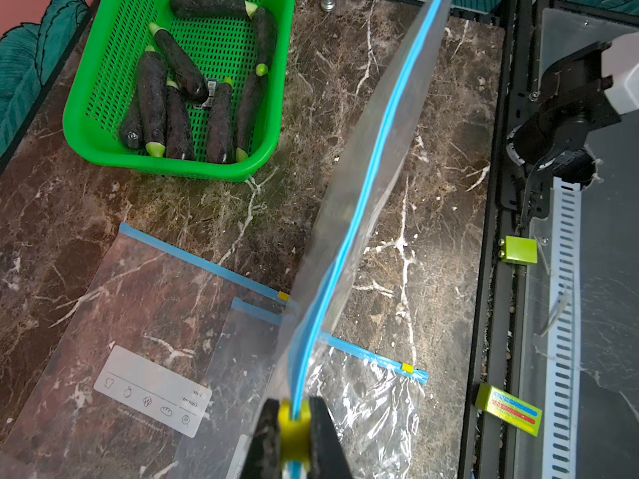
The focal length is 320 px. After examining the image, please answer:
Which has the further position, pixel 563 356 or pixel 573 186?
pixel 573 186

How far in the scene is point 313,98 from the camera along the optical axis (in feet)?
1.687

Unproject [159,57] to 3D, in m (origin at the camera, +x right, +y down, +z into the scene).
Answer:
(-0.234, -0.248, 0.445)

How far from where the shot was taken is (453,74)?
0.541 m

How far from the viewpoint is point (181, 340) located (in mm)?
402

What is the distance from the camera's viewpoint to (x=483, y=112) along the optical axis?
0.525 metres

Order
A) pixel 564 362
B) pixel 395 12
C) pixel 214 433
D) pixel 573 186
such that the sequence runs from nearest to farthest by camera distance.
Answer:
pixel 214 433
pixel 564 362
pixel 573 186
pixel 395 12

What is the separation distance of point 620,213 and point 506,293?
0.216 metres

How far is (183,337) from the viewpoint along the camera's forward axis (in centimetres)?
40.3

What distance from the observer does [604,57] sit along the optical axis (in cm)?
35.2

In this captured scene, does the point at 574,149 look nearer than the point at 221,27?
Yes

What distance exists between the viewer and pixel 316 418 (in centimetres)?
8.4

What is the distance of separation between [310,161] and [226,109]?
14.1 centimetres

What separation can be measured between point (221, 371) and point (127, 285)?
16.7cm

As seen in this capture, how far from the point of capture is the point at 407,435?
395 millimetres

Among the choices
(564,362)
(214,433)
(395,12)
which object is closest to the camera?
(214,433)

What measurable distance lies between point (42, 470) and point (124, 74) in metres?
0.492

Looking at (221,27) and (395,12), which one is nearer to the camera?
(221,27)

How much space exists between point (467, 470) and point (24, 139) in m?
0.745

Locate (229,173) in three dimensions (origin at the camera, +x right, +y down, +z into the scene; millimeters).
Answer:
(-107, -72, 365)

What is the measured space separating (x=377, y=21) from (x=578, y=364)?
57.1 centimetres

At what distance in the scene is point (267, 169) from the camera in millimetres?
475

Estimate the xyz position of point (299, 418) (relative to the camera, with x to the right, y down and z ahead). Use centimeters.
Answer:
(-0.5, 4.2, 8.0)
